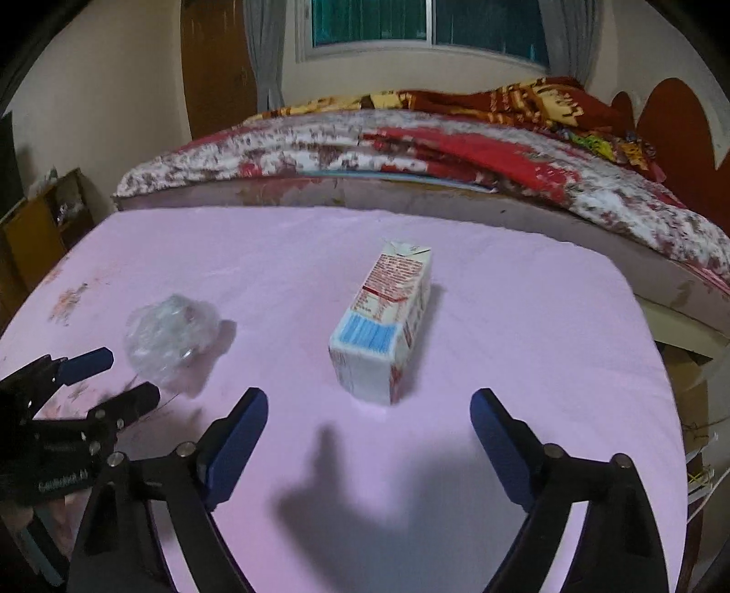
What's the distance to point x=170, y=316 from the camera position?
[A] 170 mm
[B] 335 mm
[A]
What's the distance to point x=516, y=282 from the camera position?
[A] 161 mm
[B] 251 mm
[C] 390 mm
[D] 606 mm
[B]
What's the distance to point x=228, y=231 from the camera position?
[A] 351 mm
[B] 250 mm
[A]
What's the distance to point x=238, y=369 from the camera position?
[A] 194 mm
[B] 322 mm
[A]
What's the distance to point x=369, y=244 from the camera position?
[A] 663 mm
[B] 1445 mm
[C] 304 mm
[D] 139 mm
[C]
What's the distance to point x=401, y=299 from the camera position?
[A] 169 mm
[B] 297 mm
[A]
